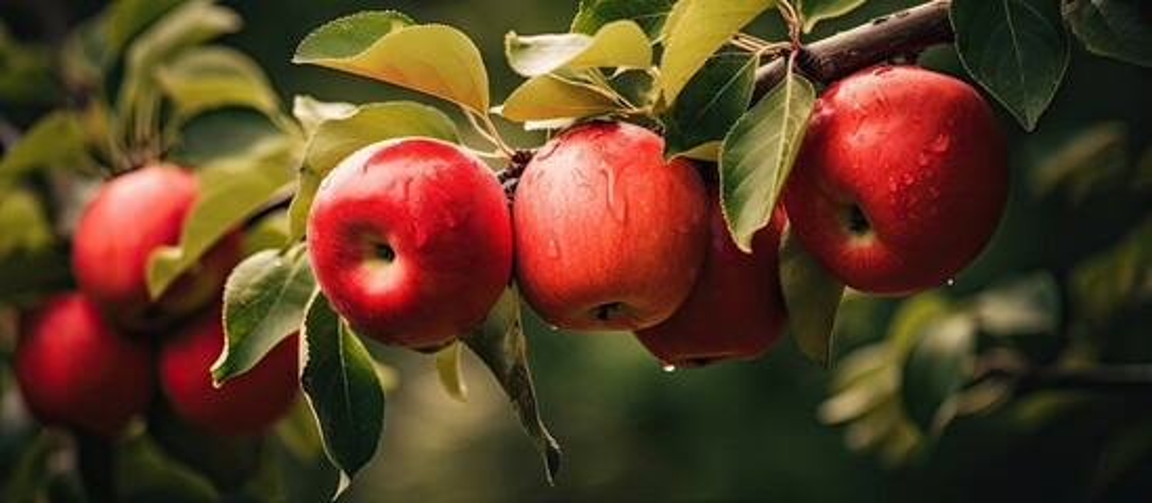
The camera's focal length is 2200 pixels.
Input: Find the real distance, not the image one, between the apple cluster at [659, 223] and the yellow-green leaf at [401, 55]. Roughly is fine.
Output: 11 centimeters
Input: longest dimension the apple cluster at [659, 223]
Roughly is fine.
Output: 23 centimeters
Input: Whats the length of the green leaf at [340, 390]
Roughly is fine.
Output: 7 centimeters
